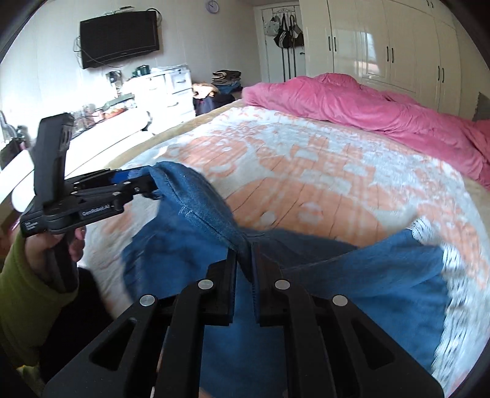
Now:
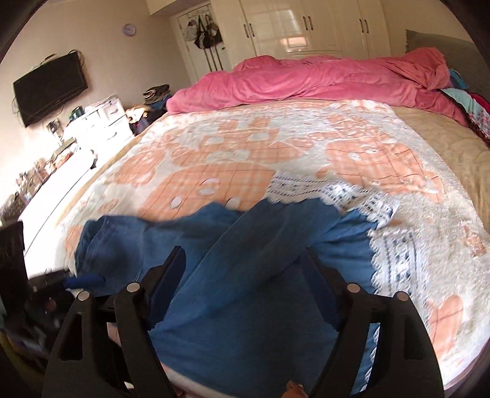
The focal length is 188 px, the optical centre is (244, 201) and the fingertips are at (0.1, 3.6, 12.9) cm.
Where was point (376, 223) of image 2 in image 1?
[450, 300]
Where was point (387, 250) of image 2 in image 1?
[452, 327]
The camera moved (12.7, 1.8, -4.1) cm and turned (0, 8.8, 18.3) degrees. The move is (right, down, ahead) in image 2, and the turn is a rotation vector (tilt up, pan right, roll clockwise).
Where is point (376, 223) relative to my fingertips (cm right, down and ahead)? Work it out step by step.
Same point in image 1: (450, 300)
Lens distortion: too large to triangulate
Depth ~ 17.6 cm
Right of the camera ~ 15.3 cm
Down from the camera ~ 2.5 cm
Offset = (right, down, depth) - fingertips = (15.3, 2.5, 17.6) - (0.1, 3.6, 12.9) = (15.2, -1.1, 4.7) cm
If I closed now, would that point be between the fingertips? no
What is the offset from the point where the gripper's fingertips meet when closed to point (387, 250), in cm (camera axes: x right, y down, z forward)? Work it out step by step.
Same point in image 1: (452, 327)
Lens distortion: too large to triangulate
Depth ~ 14.7 cm
Right of the camera ~ 14.9 cm
Down from the camera ~ 5.0 cm
Offset = (right, down, depth) - fingertips = (14.9, 5.0, 14.7) - (0.1, 3.6, 12.9) = (14.8, 1.4, 1.8) cm
If I closed now, would that point be between the fingertips? no
